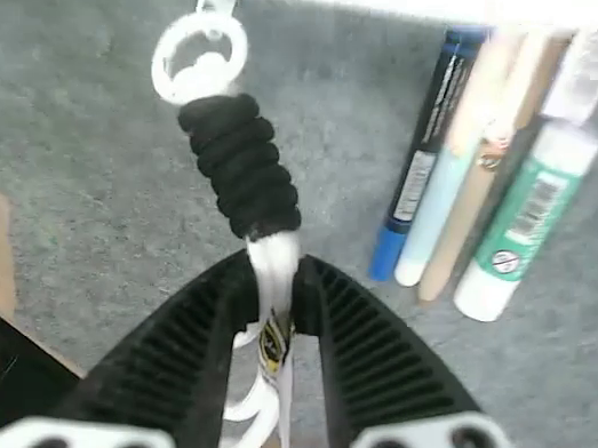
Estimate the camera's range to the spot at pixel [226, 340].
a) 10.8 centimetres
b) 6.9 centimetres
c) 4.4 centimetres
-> a
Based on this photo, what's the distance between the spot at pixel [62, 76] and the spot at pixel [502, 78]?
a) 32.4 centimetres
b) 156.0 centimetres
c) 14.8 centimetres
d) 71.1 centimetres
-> c
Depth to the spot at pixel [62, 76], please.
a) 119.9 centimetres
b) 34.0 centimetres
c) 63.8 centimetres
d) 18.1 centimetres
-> d
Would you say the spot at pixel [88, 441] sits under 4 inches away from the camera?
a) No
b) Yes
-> b
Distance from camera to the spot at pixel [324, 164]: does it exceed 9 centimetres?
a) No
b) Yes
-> b
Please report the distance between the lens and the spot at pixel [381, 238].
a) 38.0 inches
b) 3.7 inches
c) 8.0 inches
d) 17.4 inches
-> c
